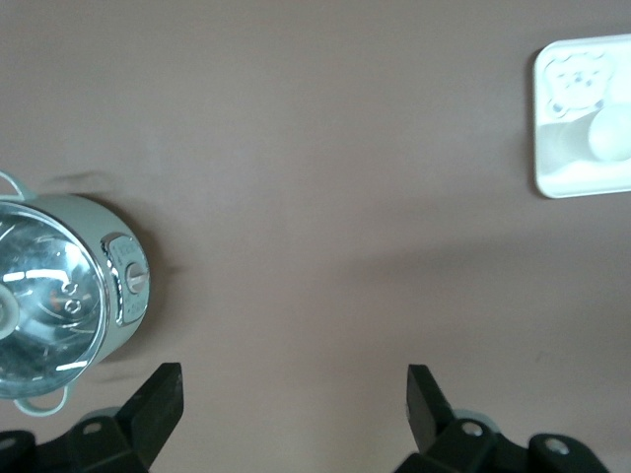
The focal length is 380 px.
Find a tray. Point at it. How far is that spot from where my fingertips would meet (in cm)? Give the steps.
Where the fingertips would meet: at (294, 385), depth ~ 16.4 cm
Tray: at (567, 177), depth ~ 57.0 cm
Forward = object depth - fingertip depth = 57.0 - 16.4 = 40.6 cm
Right of the fingertips ~ 38.5 cm
Down from the fingertips ~ -15.7 cm
Straight-line distance = sqrt(forward**2 + right**2 + down**2) = sqrt(40.6**2 + 38.5**2 + (-15.7)**2) = 58.1 cm
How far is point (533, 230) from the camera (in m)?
0.584
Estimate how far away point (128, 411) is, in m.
0.117
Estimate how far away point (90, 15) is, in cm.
53.1
